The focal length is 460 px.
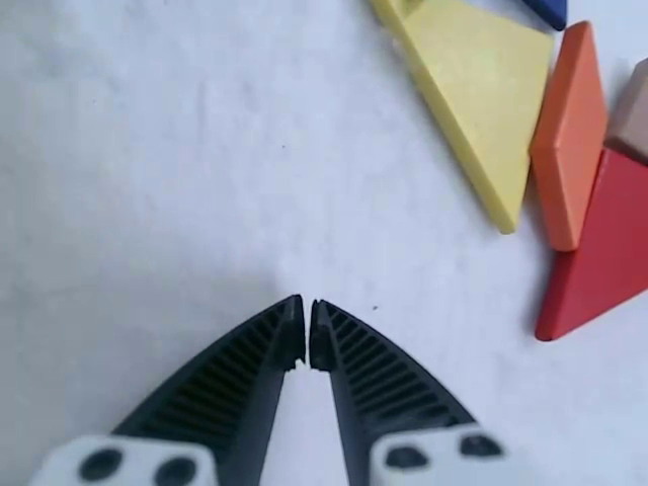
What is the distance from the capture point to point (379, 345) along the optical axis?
0.10 m

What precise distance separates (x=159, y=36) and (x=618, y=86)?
163 mm

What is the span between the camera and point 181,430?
8.2cm

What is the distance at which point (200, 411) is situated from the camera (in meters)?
0.09

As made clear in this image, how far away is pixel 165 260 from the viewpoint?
0.13 metres

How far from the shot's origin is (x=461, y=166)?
0.509 ft

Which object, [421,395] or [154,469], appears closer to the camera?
[154,469]

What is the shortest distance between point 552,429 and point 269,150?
0.13m

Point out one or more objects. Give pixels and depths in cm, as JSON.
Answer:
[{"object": "yellow triangle", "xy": [476, 91], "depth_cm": 15.0}]

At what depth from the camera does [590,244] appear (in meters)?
0.16

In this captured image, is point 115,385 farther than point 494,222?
No

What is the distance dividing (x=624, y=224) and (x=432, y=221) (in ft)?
0.23

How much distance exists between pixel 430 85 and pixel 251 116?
2.30 inches

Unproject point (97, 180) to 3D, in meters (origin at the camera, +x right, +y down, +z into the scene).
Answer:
(-0.068, -0.018, 0.131)

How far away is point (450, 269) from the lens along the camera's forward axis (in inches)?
5.98

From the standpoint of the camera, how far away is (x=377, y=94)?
0.15 metres

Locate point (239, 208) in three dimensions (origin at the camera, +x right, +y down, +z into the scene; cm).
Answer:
(-3.0, -1.1, 13.9)
